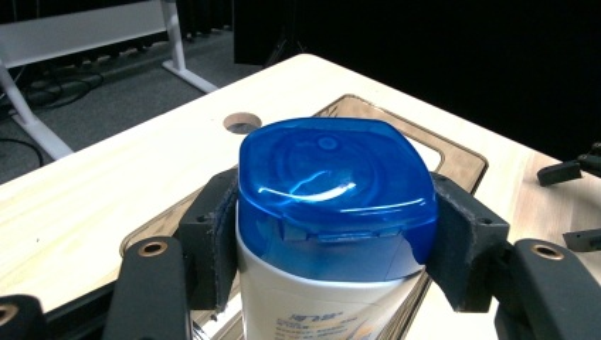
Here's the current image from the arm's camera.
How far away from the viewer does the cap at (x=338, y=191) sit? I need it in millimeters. 71mm.
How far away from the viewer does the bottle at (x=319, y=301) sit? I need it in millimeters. 74mm.
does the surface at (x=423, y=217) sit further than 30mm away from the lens Yes.
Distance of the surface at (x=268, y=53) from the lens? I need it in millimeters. 1562mm.
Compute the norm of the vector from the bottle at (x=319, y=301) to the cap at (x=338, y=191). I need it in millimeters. 27mm.
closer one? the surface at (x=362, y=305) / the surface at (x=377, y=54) The surface at (x=362, y=305).
